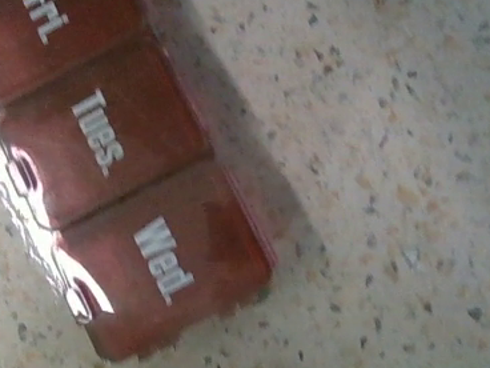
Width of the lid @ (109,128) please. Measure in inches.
It measures about 1.6 inches.
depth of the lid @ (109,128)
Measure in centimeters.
The lid @ (109,128) sits about 10.9 centimeters away.
